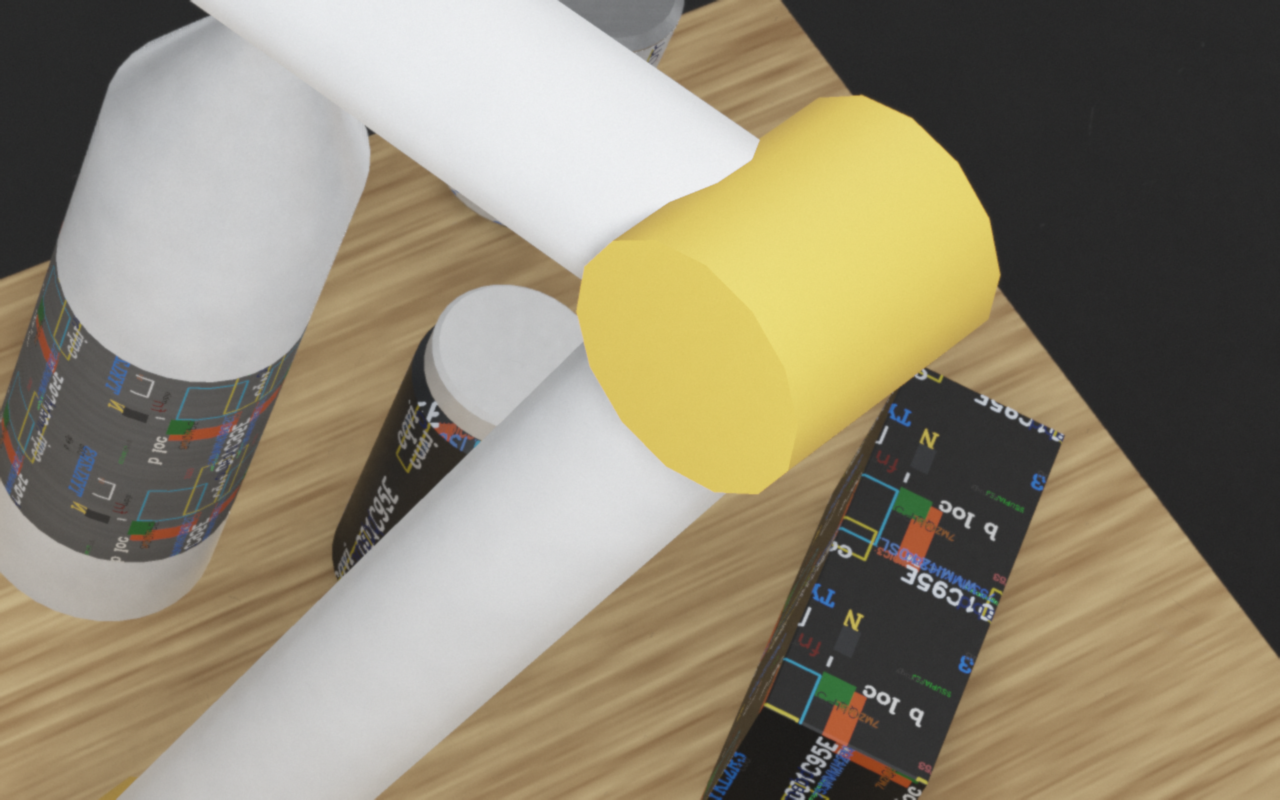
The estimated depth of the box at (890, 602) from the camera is 1.76 meters.
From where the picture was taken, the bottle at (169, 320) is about 1.62 meters away.
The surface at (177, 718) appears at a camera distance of 1.76 meters.
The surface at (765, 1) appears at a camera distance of 2.02 meters.
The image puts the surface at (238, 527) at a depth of 1.81 meters.
